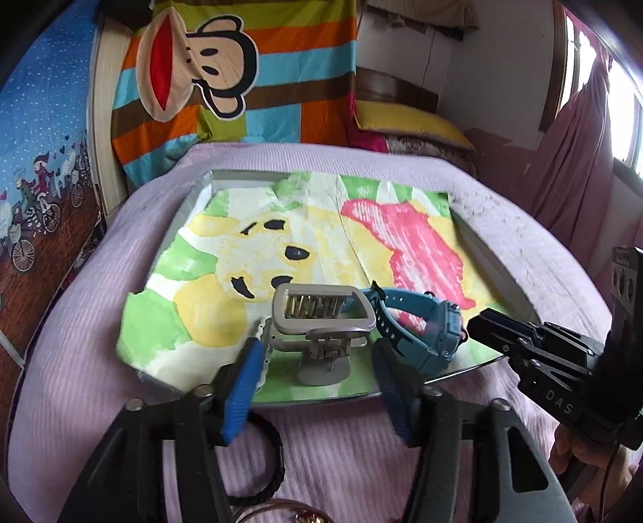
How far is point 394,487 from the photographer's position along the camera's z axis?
0.341 feet

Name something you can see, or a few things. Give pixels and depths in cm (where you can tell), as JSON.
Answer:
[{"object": "shallow silver tray", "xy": [200, 188], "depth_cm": 22.7}, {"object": "grey hair clip", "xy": [321, 322]}, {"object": "cartoon blanket", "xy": [240, 72]}, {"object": "blue watch", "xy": [422, 334]}, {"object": "gold ring", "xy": [257, 512]}, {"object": "black hair band", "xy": [265, 454]}]

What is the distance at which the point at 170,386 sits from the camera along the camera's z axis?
0.300 feet

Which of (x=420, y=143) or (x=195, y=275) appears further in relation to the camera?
(x=420, y=143)

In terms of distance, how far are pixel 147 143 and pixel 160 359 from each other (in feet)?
3.87

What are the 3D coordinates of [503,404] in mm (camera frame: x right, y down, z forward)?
(62, 42, 58)

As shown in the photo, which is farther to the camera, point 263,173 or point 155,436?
point 263,173

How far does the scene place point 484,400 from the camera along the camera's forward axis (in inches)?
5.77

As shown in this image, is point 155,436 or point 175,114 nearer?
point 155,436

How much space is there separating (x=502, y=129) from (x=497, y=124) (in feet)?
0.20

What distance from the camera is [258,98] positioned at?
1006 millimetres

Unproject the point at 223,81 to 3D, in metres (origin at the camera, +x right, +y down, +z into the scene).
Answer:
(-0.472, -0.998, 0.871)

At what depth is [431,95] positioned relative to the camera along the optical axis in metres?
1.22

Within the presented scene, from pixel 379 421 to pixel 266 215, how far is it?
21.7 centimetres

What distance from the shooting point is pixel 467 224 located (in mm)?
302

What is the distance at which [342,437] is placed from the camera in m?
0.12

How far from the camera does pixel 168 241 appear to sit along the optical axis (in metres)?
0.16

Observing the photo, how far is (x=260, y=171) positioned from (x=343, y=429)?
0.887 ft
